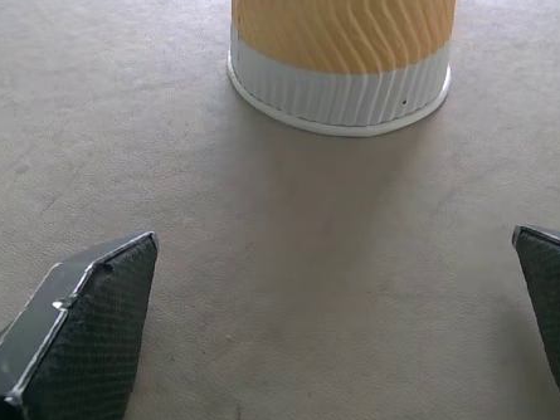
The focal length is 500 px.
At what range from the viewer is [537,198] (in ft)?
0.415

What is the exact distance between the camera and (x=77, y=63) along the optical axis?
0.165 meters

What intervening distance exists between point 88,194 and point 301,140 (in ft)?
0.193

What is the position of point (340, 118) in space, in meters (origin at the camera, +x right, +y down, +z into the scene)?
(0.017, -0.025, 0.138)

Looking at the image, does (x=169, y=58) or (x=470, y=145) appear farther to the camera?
(x=169, y=58)

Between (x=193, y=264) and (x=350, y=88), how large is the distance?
2.40 inches

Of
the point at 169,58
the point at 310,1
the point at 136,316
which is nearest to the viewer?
the point at 136,316

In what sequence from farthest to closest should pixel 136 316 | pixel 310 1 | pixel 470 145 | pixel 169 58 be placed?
pixel 169 58 → pixel 470 145 → pixel 310 1 → pixel 136 316

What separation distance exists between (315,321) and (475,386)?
0.033 metres

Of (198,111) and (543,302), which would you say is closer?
(543,302)

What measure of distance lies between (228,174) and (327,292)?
0.143 feet

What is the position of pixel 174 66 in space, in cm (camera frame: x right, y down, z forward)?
(-3.5, -4.8, 16.5)

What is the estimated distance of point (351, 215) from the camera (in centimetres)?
12.4

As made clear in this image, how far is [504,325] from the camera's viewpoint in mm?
104

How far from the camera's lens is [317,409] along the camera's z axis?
0.309 feet

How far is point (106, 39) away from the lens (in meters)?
0.175

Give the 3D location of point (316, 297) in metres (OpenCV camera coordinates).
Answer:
(0.008, 0.019, 0.109)

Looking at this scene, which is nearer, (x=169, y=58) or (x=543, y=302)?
(x=543, y=302)

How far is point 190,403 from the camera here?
3.75 inches

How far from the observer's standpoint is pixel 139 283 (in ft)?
0.283

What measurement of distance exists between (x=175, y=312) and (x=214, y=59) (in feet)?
0.309

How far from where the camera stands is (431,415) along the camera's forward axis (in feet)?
0.305

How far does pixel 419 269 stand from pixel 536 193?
0.138ft
